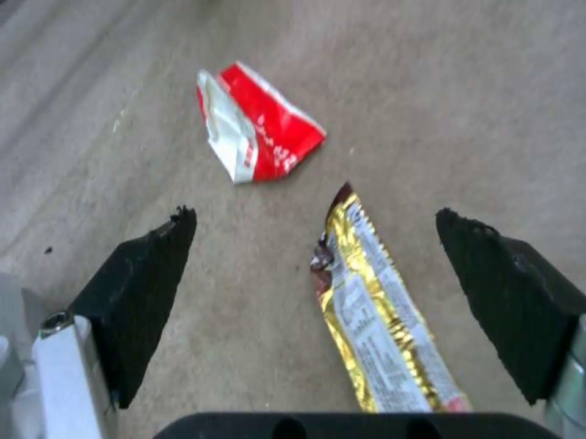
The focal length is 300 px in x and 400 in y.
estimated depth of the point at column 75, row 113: 48 centimetres
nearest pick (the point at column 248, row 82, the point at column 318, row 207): The point at column 318, row 207
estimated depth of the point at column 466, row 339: 23 centimetres
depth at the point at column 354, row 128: 32 centimetres
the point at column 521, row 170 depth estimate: 26 centimetres
